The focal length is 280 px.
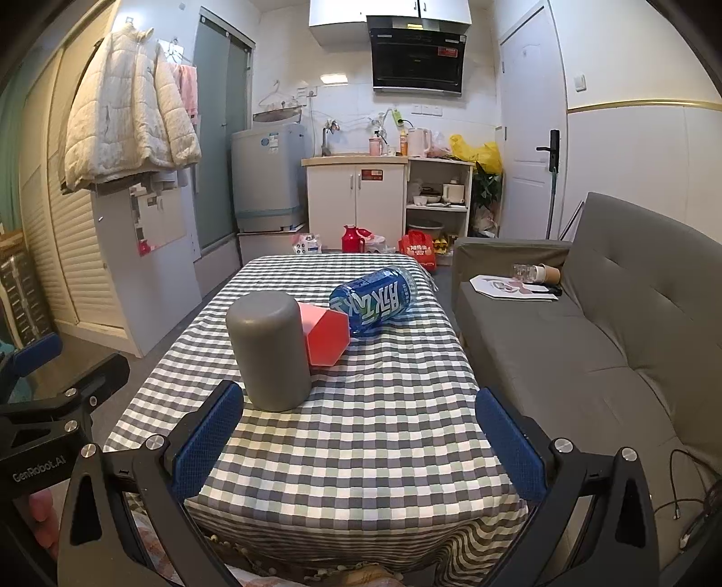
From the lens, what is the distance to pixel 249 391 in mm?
246

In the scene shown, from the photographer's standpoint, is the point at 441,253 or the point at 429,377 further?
the point at 441,253

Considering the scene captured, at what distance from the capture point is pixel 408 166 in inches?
69.88

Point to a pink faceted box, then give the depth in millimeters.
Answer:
[327, 334], 295 millimeters

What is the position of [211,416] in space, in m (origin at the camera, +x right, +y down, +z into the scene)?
(-0.050, 0.038, 0.077)

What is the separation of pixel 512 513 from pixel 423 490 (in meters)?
0.096

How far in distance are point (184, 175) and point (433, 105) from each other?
6.402ft

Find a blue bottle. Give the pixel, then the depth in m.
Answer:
(374, 295), 0.346 m

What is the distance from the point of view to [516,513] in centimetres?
16.6

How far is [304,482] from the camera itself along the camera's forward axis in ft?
0.600

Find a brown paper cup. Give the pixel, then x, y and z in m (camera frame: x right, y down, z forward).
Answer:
(548, 273), at (0.783, -0.123, 0.969)

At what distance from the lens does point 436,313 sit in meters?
0.412

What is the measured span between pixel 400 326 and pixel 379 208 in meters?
1.688

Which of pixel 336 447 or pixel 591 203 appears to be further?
pixel 591 203

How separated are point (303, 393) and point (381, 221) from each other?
72.32 inches

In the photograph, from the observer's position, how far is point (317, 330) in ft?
0.927

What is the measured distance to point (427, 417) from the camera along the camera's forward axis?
0.242 meters

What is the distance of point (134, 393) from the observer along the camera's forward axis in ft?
2.726

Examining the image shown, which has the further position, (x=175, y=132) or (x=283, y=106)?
(x=283, y=106)

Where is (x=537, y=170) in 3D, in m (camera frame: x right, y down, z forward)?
(1.101, -0.824, 1.341)
